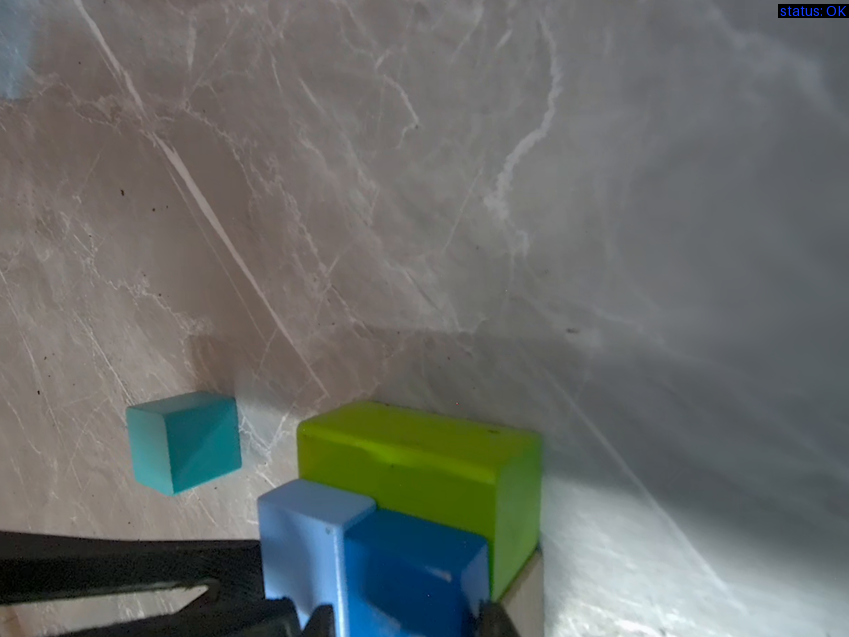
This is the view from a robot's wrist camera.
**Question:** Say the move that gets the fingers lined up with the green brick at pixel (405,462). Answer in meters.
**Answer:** 0.001 m to the right, then 0.018 m up

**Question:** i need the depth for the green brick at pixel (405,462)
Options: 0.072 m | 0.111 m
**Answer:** 0.111 m

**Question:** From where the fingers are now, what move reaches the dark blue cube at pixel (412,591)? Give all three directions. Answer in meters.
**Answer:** 0.002 m to the right, then 0.005 m up, then 0.004 m forward

